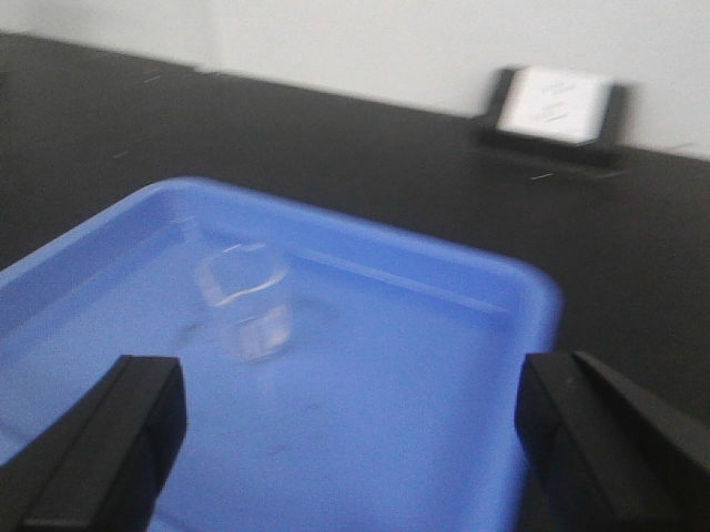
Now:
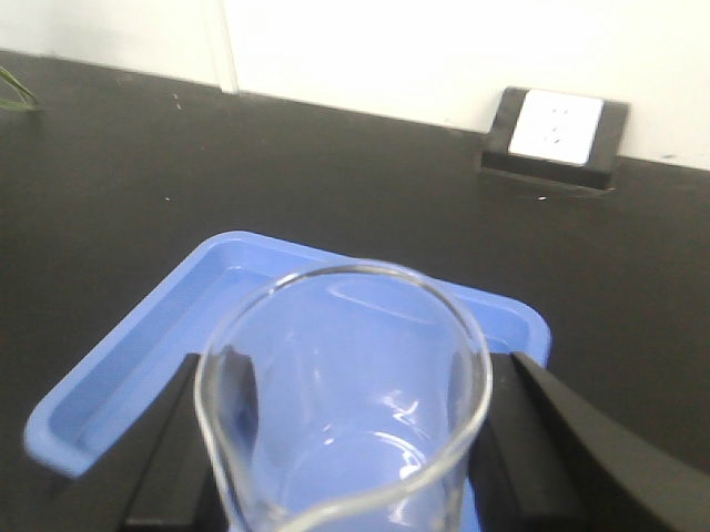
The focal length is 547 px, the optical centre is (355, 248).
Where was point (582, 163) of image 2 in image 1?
[585, 142]
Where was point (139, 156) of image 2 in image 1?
[98, 118]
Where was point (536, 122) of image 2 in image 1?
[535, 98]
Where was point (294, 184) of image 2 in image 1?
[264, 150]
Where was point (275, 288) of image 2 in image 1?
moved
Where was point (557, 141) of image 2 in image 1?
[556, 119]
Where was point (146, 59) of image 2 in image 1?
[125, 35]
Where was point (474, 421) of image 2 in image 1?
moved
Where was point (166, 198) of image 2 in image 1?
[119, 156]
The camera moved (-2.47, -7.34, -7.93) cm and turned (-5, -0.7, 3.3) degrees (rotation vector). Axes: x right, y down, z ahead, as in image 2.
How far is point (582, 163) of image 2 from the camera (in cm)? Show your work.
Match in image 1: (585, 142)
Lens distortion: small
Without the rotation = (585, 142) rotated by (5, 0.7, -3.3) degrees = (590, 77)
Shift in y = 77 - 163 = -86 px
Pixels from centre = 77 - 248 = -171 px
Depth = (focal length * move down - pixels from centre * move ahead) / shift = (547 * (-7.34) - (-171) * (-7.93)) / (-86) = (-4014.98 - 1356.03) / (-86) = -5371.01 / (-86) = 62.5 cm
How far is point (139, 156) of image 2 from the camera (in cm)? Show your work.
Match in image 1: (98, 118)
Lens distortion: small
Without the rotation = (98, 118) rotated by (5, 0.7, -3.3) degrees = (92, 83)
Shift in y = 83 - 156 = -73 px
Pixels from centre = 83 - 248 = -165 px
Depth = (focal length * move down - pixels from centre * move ahead) / shift = (547 * (-7.34) - (-165) * (-7.93)) / (-73) = (-4014.98 - 1308.45) / (-73) = -5323.43 / (-73) = 72.9 cm
